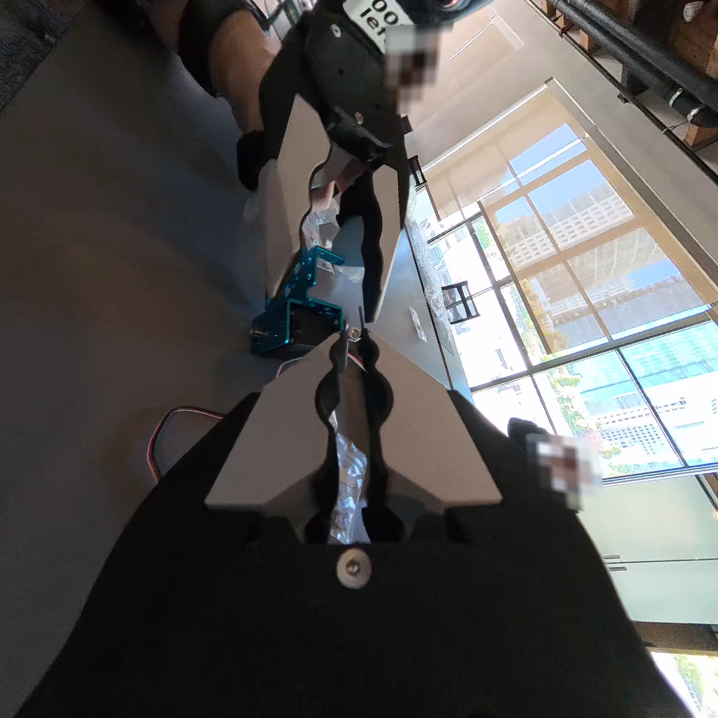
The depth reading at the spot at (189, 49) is 20 cm.
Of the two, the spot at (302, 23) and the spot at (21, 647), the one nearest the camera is the spot at (21, 647).
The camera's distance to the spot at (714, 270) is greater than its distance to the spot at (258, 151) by 240 cm.
